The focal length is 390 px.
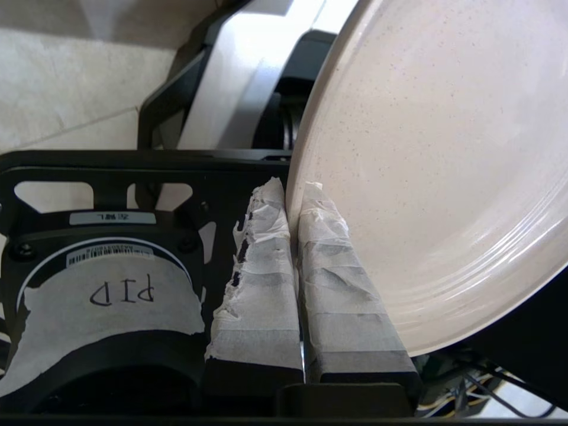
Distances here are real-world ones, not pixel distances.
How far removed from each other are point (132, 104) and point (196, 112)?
251mm

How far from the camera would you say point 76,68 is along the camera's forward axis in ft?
1.91

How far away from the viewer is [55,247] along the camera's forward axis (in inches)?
6.99

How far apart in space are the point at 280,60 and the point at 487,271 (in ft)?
1.10

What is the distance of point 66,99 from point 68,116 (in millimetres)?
29

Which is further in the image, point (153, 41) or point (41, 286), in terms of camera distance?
point (153, 41)

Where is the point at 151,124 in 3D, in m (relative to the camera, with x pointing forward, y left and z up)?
(0.461, 0.163, 0.108)

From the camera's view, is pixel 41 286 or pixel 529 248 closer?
pixel 41 286

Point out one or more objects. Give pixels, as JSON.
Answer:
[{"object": "cream plate", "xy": [458, 165]}]

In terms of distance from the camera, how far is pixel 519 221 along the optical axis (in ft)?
0.70

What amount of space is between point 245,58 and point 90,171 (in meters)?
0.30

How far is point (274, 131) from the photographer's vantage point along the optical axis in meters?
0.53

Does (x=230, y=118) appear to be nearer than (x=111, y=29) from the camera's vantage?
Yes

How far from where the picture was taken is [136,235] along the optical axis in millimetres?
199

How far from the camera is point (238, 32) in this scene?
42.6 centimetres

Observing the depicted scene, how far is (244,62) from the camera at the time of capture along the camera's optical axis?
17.37 inches

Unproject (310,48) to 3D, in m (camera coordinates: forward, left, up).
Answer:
(0.459, -0.030, 0.194)

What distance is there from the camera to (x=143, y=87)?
639mm
